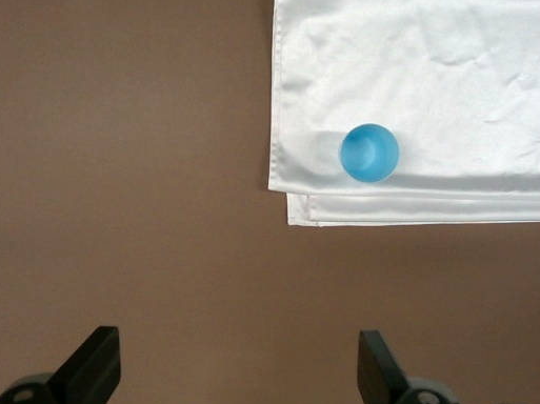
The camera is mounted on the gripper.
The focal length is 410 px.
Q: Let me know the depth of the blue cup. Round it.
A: around 52 cm
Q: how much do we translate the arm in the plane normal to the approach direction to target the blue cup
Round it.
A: 14 cm right and 8 cm up
